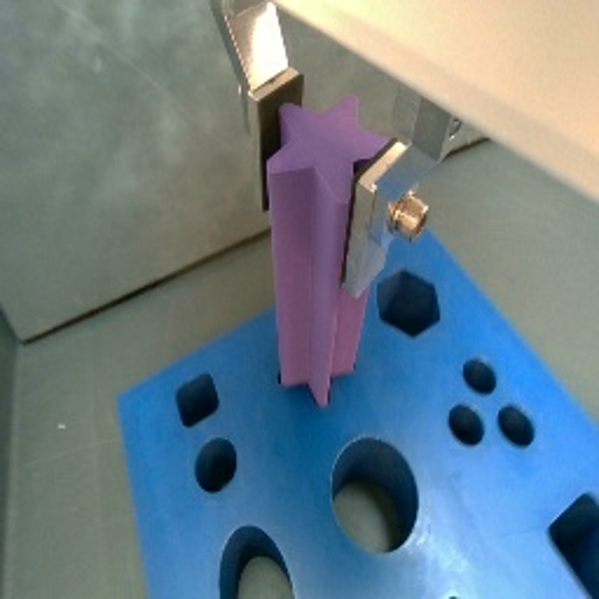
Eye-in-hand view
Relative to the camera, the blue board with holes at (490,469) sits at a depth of 18 cm.
